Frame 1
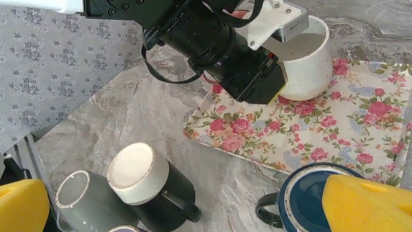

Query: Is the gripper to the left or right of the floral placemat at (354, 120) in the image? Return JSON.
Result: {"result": "left"}
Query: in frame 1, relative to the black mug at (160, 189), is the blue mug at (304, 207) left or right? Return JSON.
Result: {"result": "right"}
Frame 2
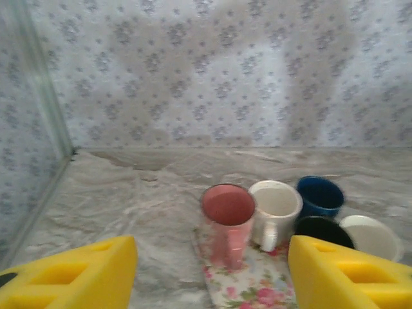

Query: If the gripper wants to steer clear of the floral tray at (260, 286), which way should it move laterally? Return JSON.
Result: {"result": "left"}
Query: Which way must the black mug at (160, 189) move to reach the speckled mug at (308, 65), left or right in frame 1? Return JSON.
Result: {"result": "right"}
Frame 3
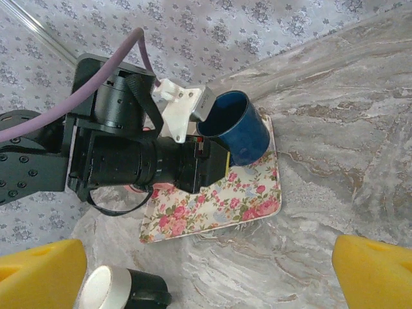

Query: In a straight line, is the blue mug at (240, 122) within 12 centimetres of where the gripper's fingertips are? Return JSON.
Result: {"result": false}
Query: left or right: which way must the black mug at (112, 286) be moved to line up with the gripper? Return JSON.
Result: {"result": "right"}
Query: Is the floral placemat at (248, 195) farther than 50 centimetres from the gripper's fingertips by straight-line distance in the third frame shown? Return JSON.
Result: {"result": false}
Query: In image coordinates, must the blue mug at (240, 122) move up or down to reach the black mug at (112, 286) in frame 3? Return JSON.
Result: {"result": "down"}
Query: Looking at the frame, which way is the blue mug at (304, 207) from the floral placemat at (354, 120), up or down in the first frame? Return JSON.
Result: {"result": "down"}
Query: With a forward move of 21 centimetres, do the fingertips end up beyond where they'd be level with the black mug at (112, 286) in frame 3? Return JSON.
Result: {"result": true}
